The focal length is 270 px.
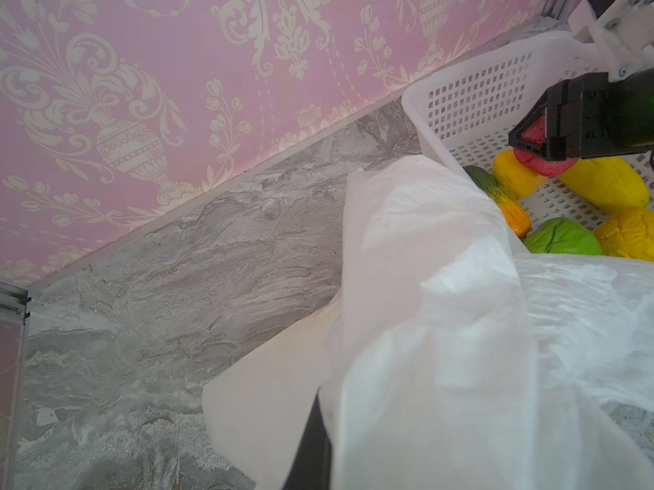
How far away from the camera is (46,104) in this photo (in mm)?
342

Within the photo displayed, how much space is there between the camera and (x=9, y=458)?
0.357m

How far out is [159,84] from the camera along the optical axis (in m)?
0.378

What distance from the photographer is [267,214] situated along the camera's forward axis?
460mm

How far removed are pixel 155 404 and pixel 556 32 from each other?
71.6cm

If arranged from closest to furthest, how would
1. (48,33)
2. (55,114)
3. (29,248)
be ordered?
(48,33) < (55,114) < (29,248)

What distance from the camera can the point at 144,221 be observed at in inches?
20.32

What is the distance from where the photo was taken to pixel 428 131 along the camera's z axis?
0.343 meters

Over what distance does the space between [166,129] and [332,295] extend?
34.2 cm

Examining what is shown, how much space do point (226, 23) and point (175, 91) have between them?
0.111 meters

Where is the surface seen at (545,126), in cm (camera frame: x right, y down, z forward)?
(22.3, -11.2, 27.2)

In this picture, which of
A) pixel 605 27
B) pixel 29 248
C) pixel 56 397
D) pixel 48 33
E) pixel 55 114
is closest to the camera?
pixel 605 27

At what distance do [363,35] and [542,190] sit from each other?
1.183 feet

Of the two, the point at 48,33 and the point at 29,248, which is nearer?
the point at 48,33

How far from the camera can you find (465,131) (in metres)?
0.428

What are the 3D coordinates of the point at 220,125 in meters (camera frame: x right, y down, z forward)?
(-0.174, -0.184, 0.454)

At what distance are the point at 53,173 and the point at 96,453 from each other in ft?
1.153

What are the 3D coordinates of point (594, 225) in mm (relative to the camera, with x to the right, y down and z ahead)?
(347, -24, 347)

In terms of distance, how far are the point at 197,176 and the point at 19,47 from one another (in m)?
0.238

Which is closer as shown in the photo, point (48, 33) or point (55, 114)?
point (48, 33)

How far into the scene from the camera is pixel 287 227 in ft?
1.445

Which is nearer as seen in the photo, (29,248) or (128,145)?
(128,145)

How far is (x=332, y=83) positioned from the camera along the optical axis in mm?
491
